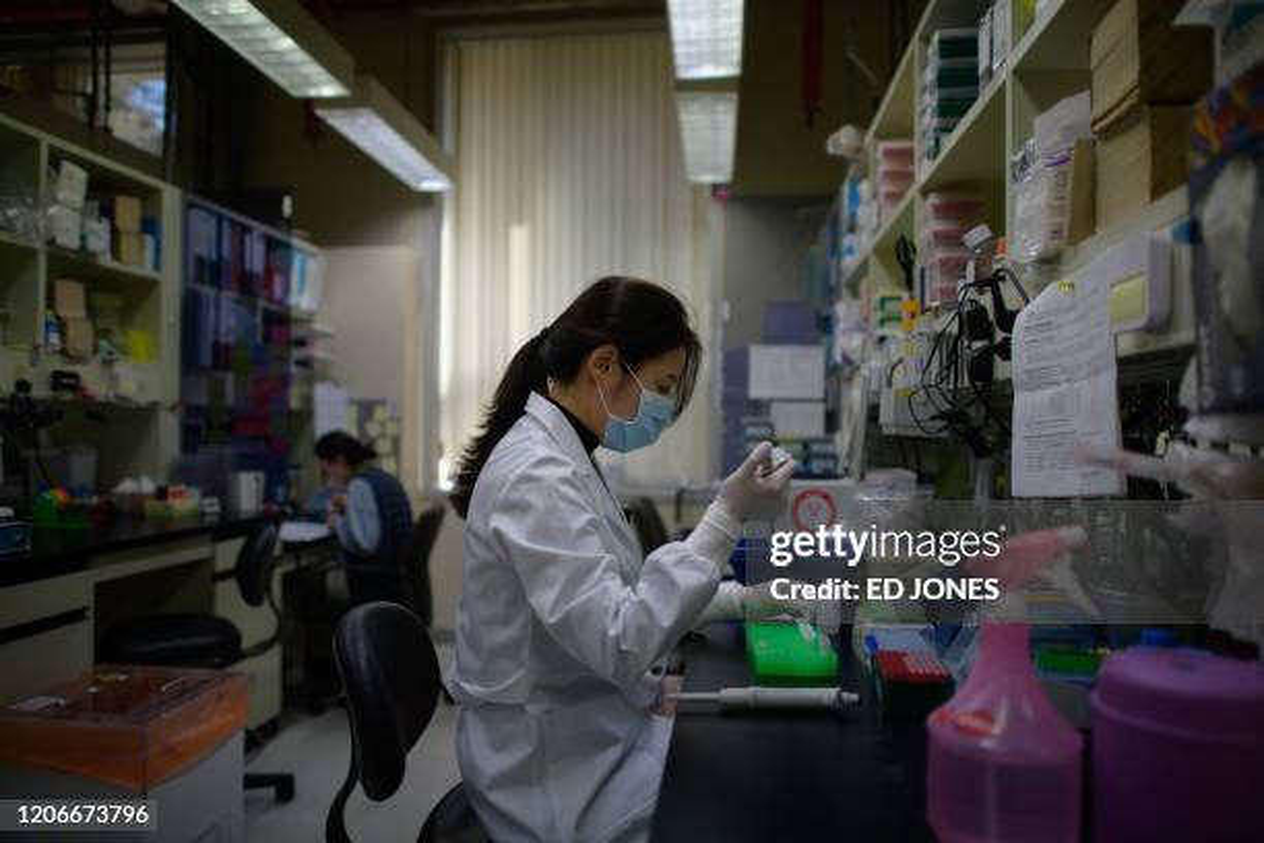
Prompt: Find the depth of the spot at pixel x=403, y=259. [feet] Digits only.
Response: 13.0

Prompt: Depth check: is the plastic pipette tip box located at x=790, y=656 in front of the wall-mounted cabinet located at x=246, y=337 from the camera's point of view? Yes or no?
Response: Yes

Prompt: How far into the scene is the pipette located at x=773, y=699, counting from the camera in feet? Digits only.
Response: 3.9

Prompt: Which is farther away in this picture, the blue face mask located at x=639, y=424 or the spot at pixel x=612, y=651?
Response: blue face mask located at x=639, y=424

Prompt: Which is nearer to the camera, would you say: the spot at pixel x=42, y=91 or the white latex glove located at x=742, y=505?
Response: white latex glove located at x=742, y=505

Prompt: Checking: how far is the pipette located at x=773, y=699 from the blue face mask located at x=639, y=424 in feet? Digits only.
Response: 1.5

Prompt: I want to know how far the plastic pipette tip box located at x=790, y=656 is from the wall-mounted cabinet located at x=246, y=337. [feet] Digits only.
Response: 8.9

